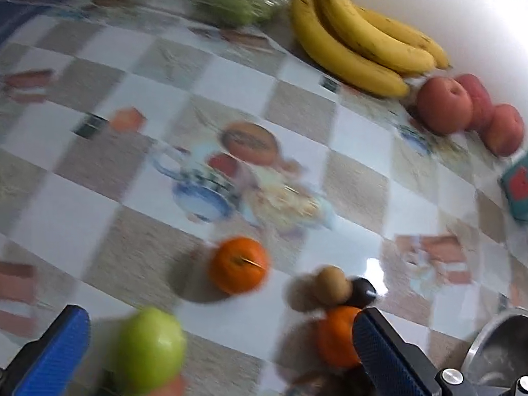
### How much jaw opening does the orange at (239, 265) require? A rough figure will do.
approx. 4 centimeters

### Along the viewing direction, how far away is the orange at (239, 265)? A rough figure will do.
approx. 18 centimeters

